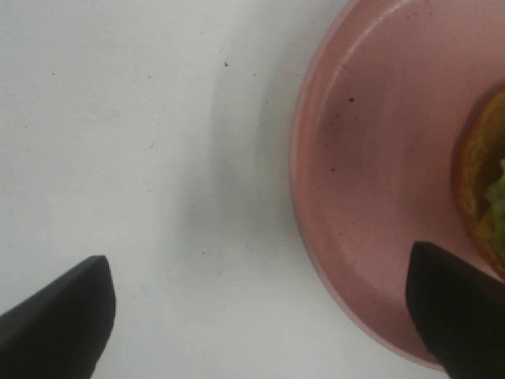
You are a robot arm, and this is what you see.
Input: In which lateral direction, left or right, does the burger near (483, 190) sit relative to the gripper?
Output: right
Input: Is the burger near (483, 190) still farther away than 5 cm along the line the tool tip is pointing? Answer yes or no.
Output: yes
